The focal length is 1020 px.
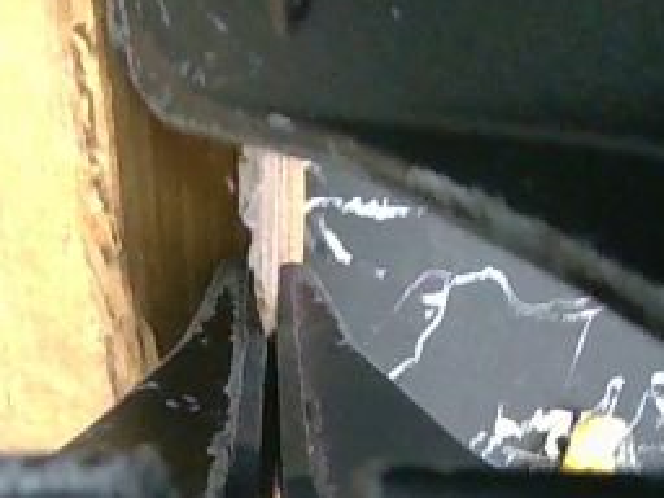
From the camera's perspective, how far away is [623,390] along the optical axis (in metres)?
0.370

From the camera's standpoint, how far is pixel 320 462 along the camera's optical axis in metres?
0.078

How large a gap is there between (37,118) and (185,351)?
0.096 feet

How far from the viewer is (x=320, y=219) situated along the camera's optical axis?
0.991ft

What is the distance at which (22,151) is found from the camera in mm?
108

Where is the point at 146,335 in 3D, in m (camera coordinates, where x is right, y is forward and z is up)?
(-0.022, 0.122, -0.010)

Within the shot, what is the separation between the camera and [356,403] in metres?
0.092

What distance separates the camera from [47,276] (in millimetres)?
117

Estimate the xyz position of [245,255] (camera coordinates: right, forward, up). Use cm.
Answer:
(-1.2, 13.7, -0.1)

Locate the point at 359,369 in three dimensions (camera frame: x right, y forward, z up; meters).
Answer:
(0.003, 0.101, -0.012)

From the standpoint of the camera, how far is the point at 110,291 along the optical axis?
11.7 centimetres

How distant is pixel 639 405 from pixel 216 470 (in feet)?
1.063

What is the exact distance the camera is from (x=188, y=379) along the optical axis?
0.317 ft

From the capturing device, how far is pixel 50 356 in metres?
0.123
